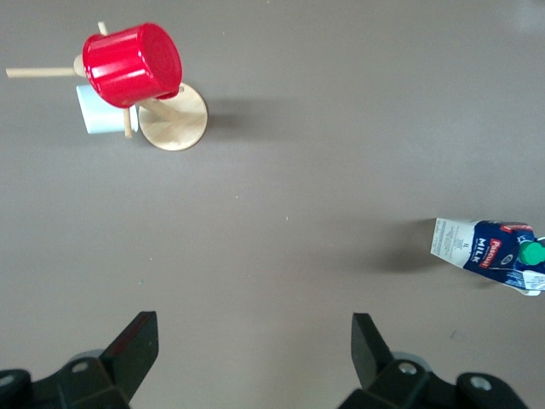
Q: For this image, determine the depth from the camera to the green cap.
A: 433mm.
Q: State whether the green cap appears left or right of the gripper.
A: Confirmed: right.
